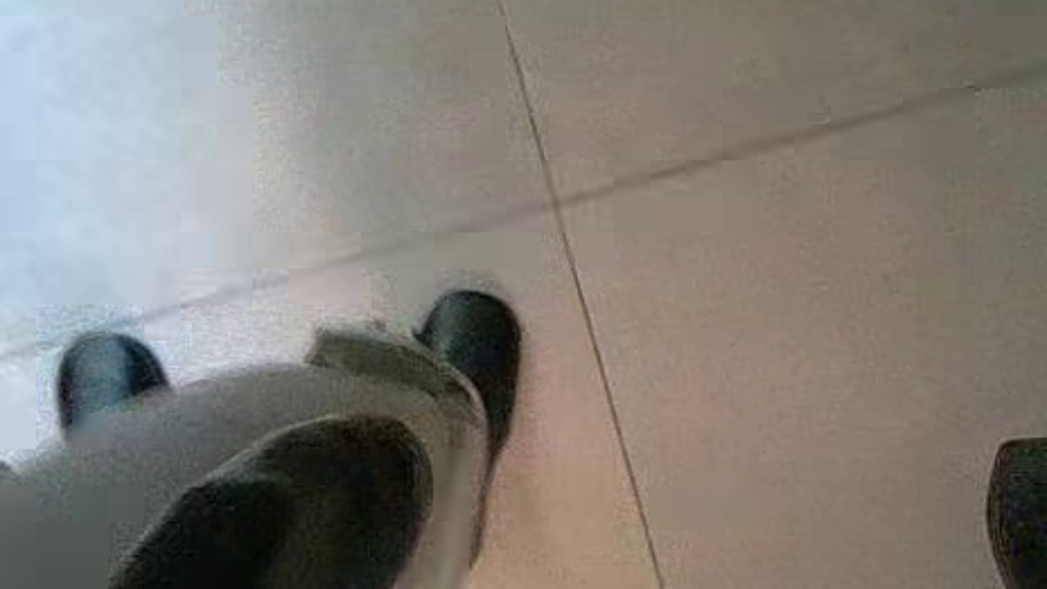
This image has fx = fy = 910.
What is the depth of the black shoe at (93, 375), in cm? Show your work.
Actual span ≈ 6.6 cm
Edge pixels: (57, 392), (149, 350)
Span in pixels = √((149 − 57)² + (392 − 350)²) = 101 px
Distance = focal length × actual span / span in pixels = 910 × 6.6 / 101 = 59.5 cm
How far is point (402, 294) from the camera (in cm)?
61.0
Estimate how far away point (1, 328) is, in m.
0.604
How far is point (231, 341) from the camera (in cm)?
61.0
